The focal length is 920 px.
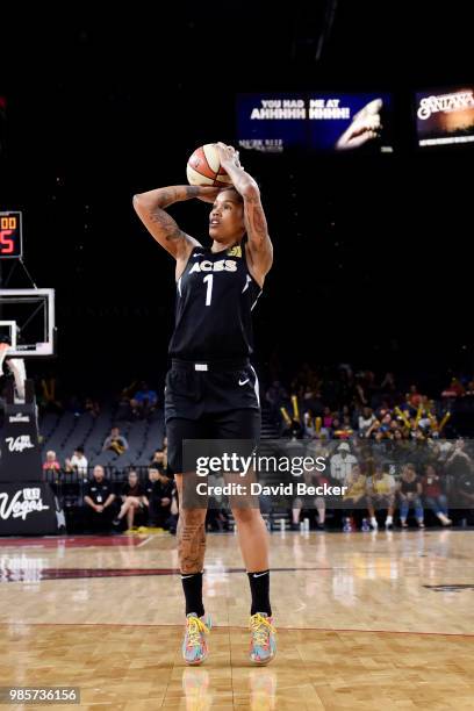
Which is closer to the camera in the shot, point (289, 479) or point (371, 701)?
point (371, 701)

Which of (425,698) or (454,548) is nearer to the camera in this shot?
(425,698)

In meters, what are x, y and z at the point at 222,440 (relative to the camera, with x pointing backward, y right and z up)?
(-4.32, -0.07, -0.40)

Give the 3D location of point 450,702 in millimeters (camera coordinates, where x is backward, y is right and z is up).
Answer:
(-3152, 729, -1186)

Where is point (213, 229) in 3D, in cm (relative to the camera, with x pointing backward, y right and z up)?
(-460, -12, 63)

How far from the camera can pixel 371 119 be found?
23.6 m

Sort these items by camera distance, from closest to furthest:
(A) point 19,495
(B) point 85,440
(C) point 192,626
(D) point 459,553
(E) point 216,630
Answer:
1. (C) point 192,626
2. (E) point 216,630
3. (D) point 459,553
4. (A) point 19,495
5. (B) point 85,440

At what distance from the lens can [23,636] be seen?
4824 mm

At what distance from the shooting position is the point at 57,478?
57.7ft

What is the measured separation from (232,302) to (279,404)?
18.4 meters

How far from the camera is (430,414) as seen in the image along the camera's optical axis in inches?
746

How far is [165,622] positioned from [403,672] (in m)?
2.08

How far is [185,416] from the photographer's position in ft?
14.1

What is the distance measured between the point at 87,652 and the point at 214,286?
1815mm

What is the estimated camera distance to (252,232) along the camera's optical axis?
178 inches

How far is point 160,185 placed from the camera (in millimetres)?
22812

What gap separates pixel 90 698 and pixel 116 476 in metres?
15.4

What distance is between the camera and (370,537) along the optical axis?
555 inches

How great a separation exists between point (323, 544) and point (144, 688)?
9.53 metres

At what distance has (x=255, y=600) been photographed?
4.25 meters

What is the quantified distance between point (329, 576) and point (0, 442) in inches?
338

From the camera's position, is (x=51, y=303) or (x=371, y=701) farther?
(x=51, y=303)

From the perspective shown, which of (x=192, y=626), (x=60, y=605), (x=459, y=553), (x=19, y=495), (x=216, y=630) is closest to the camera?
(x=192, y=626)
